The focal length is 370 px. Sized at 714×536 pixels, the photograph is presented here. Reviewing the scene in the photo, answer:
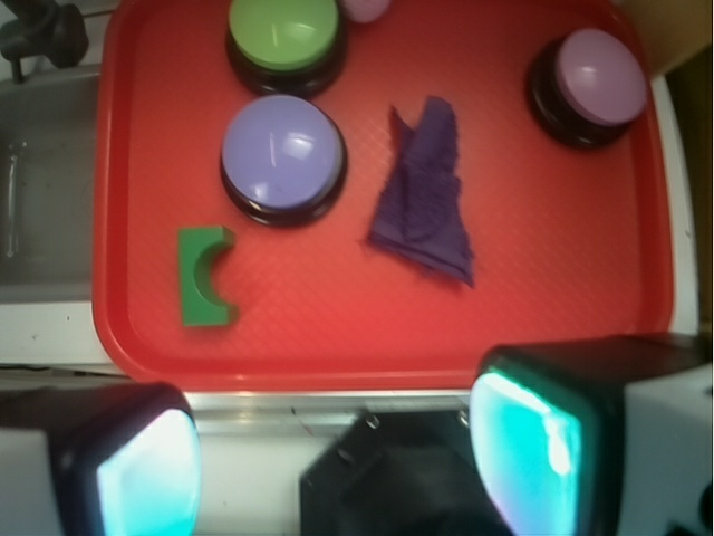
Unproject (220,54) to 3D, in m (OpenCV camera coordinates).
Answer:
(-0.085, -0.157, 0.256)

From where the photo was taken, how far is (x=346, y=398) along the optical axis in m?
0.242

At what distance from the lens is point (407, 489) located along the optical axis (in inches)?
7.46

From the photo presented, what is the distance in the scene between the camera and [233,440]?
0.244 meters

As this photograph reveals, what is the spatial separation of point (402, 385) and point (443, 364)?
0.032 meters

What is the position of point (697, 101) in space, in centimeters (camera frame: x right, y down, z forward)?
(29.3, -14.0, 25.9)

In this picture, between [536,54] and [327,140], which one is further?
[536,54]

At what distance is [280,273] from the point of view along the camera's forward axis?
0.250 metres

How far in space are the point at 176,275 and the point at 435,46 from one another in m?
0.246

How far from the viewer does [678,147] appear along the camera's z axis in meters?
0.276

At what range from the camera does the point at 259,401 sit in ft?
0.791

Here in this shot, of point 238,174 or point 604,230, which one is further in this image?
point 604,230

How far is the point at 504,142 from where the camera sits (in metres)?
0.258

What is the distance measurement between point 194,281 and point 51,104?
0.189 metres

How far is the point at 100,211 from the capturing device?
0.237 meters

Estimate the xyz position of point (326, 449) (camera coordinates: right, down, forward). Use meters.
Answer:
(-0.008, 0.111, 0.229)

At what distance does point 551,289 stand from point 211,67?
288 millimetres

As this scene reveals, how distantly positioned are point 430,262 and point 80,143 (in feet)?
0.860

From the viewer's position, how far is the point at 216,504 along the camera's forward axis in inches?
9.58

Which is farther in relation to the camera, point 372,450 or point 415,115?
point 415,115

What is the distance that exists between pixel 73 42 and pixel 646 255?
0.454m
